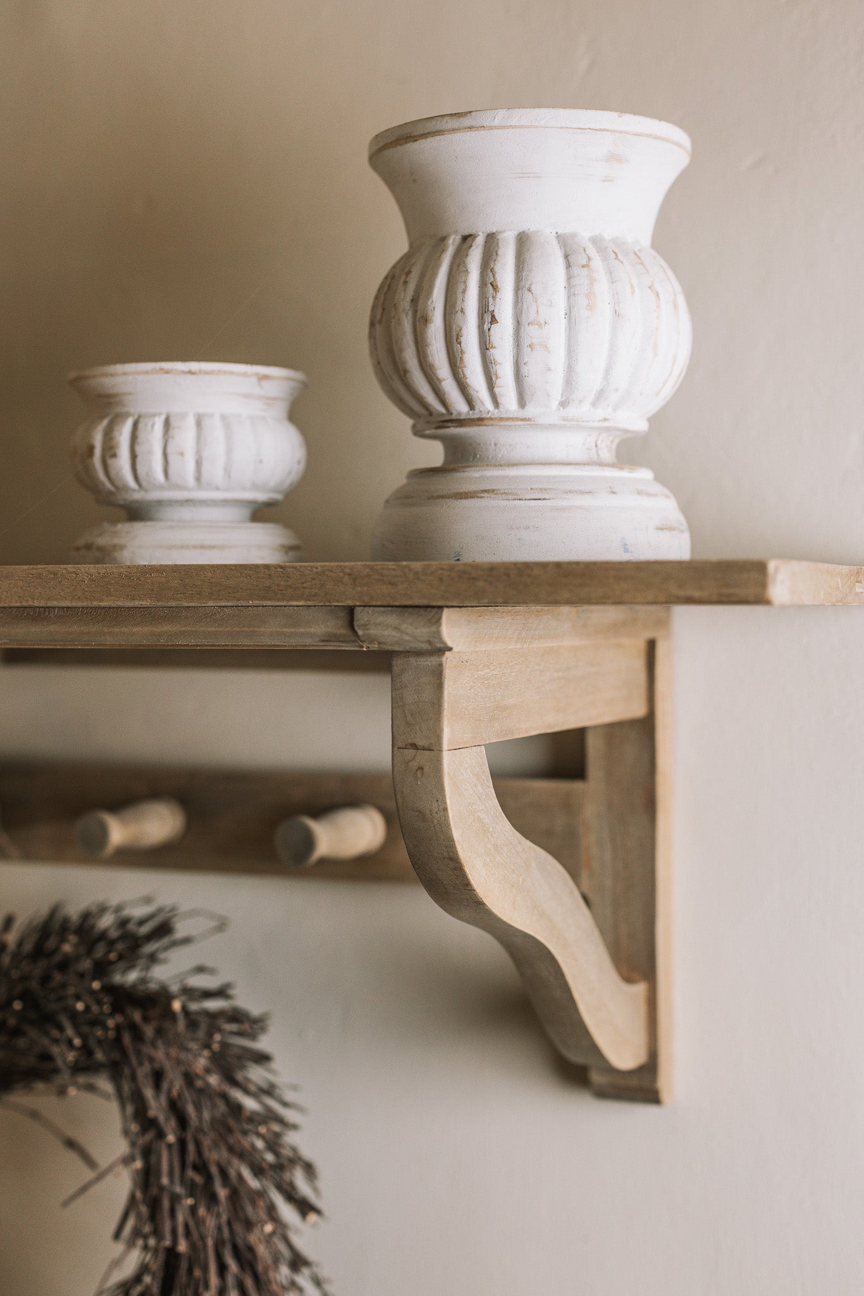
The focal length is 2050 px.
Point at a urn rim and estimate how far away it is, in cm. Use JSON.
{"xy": [530, 121], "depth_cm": 92.7}
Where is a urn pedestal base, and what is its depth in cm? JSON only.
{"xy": [530, 516], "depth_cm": 92.2}
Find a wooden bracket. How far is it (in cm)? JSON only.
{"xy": [506, 869], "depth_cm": 95.5}
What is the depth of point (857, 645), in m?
1.106
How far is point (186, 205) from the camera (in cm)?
126.2
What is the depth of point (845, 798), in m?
1.111
